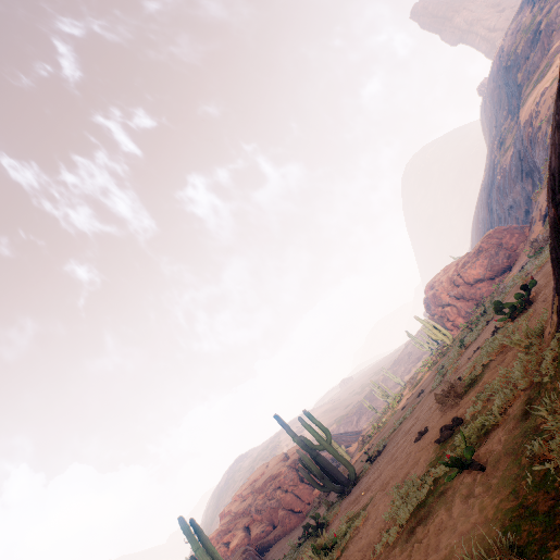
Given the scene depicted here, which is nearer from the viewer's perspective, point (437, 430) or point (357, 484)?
point (437, 430)

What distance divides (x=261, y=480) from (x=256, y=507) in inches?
95.6

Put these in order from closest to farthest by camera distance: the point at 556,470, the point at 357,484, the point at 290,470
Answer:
the point at 556,470 → the point at 357,484 → the point at 290,470

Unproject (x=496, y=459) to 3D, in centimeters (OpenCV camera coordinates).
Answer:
(208, 175, 342)

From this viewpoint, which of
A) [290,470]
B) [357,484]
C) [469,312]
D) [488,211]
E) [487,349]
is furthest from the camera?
[488,211]

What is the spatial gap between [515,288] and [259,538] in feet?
64.8

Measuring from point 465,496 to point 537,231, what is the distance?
2963 cm

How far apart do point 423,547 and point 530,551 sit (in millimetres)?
1645

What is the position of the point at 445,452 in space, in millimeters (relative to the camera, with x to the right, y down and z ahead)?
(2429, 2579, 5197)

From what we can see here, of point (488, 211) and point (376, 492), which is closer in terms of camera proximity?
point (376, 492)

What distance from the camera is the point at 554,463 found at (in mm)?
2419

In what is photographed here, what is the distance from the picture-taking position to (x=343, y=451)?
93.5 feet

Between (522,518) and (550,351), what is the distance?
177cm

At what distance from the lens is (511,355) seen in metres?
6.42

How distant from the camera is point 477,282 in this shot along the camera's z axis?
3099cm

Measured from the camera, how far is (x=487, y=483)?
10.4ft

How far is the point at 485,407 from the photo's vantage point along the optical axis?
5222 mm

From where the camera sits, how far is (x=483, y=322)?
1537 centimetres

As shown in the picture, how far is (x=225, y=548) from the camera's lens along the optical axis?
2064cm

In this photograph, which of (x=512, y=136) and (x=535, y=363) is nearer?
(x=535, y=363)

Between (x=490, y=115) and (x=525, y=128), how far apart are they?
39117 millimetres

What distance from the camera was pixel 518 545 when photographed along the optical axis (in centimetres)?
216

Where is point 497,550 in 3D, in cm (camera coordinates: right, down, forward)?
(133, 168, 215)
